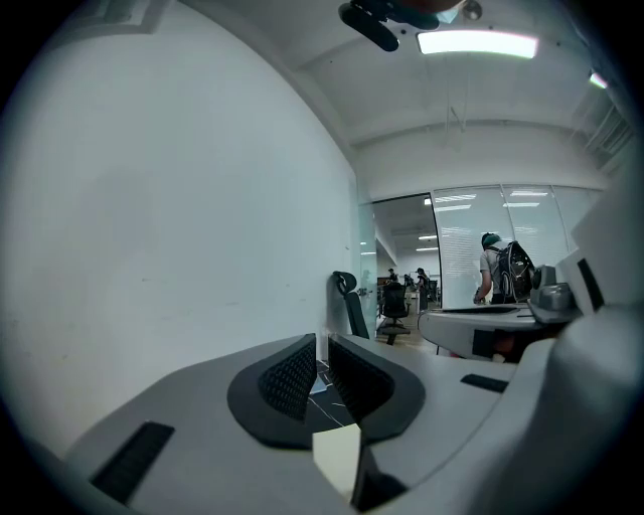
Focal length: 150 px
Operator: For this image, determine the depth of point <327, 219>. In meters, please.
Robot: About 1.119 meters from the camera.
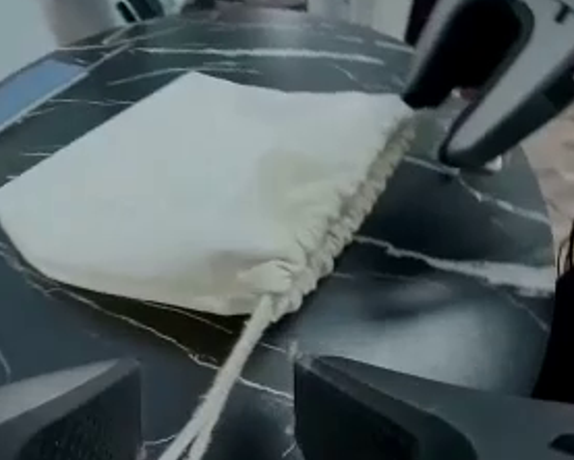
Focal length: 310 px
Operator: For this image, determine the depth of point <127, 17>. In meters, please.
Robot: About 0.767 meters from the camera.
